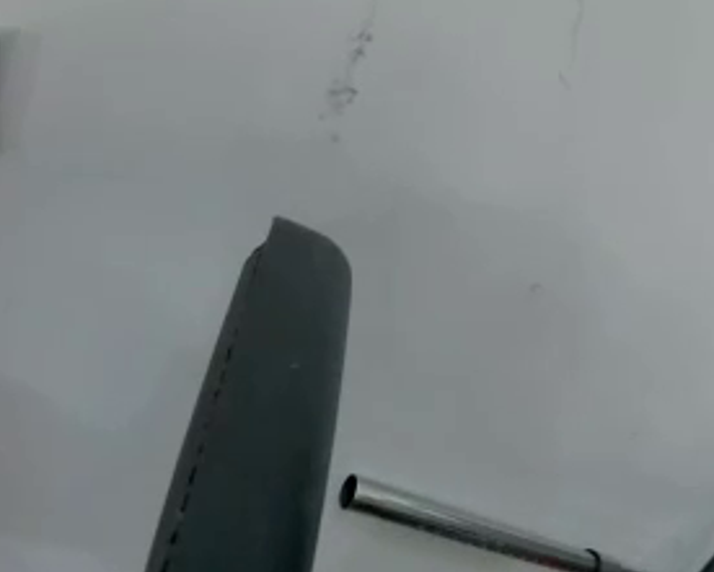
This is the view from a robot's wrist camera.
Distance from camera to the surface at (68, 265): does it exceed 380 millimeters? No.
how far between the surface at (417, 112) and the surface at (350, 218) 86 millimeters.
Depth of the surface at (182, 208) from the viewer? 251 millimeters.
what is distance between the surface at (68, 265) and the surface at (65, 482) 193 millimeters.
